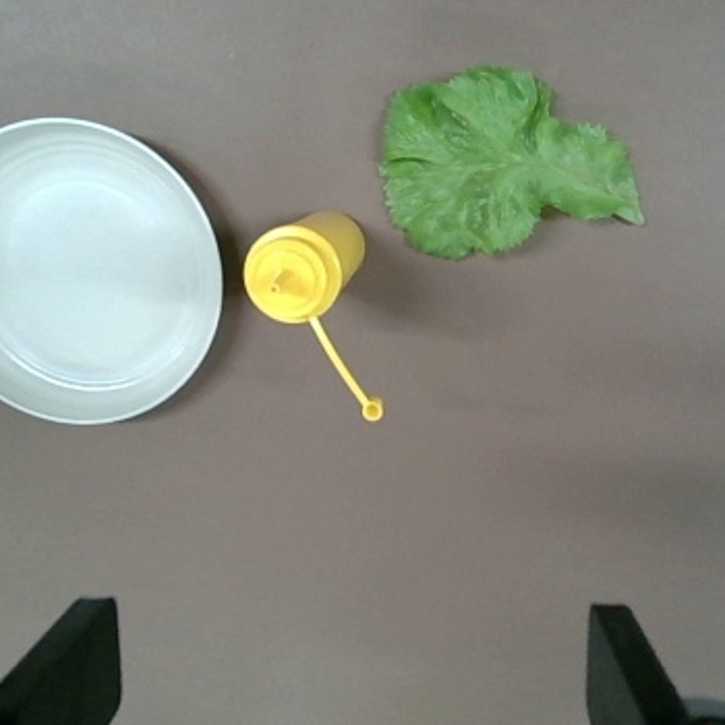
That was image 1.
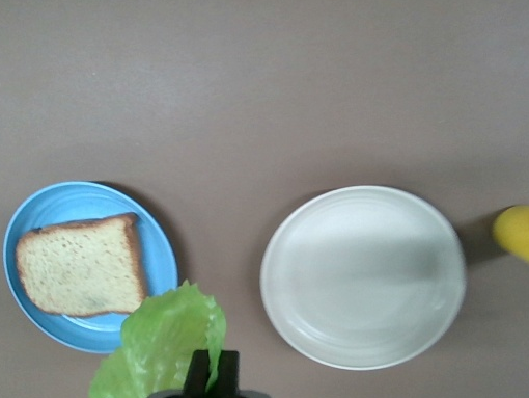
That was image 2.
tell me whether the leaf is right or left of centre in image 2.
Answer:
left
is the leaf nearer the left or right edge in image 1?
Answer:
right
